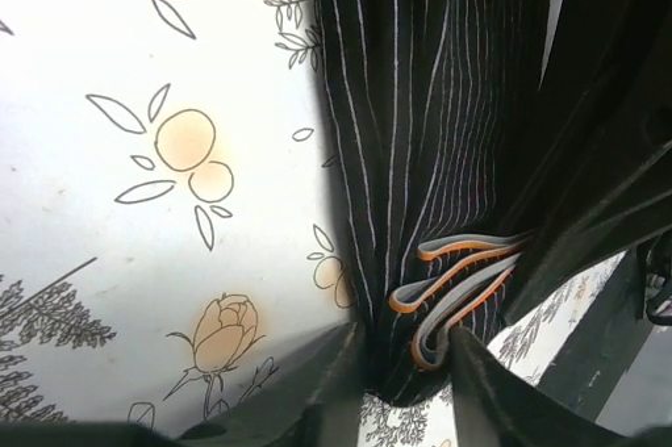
- Robot, how far forward along the gripper's axis is the striped cloth @ <434, 36> from your fingertips?
- 55 mm
- Tell me if the tool tip is pointed at the striped cloth @ <434, 36> with no more than 29 mm of miss. (yes/no)
- no
